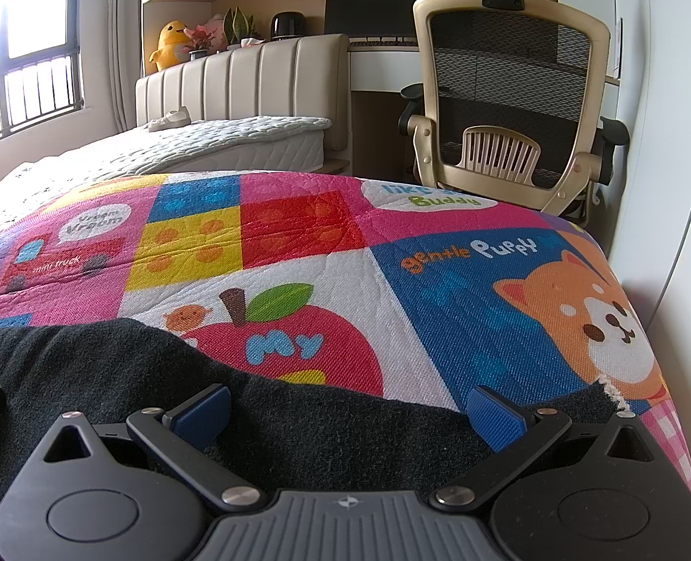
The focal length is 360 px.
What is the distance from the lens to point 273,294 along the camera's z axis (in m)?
0.23

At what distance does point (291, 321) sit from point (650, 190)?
630 mm

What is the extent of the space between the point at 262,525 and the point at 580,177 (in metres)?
0.88

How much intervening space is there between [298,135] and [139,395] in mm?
1083

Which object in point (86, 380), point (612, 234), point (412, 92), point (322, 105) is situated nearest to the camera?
point (86, 380)

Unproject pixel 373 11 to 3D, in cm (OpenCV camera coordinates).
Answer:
(11.8, -118.7, 127.7)

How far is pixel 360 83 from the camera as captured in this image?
45.88 inches

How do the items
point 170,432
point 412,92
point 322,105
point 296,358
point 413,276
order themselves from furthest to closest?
point 322,105, point 412,92, point 413,276, point 296,358, point 170,432

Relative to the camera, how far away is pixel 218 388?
0.13 meters

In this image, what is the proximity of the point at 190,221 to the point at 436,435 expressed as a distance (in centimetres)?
27.8

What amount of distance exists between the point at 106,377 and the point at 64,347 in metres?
0.04

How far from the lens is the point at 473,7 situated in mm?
574

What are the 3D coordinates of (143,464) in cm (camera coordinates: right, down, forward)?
(-5.2, 4.6, 7.4)

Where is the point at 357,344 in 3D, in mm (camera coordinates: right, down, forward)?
(7, 35, 195)

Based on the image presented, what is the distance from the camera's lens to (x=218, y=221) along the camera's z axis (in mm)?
307

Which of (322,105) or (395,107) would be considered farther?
(395,107)

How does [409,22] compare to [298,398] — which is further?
[409,22]

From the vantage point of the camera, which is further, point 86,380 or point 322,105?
point 322,105

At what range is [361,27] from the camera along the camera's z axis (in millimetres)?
1338

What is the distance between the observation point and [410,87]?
0.91 m

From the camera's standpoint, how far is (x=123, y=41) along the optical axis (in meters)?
1.91

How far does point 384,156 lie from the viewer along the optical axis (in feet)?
4.82

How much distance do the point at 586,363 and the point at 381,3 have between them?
165.6 centimetres
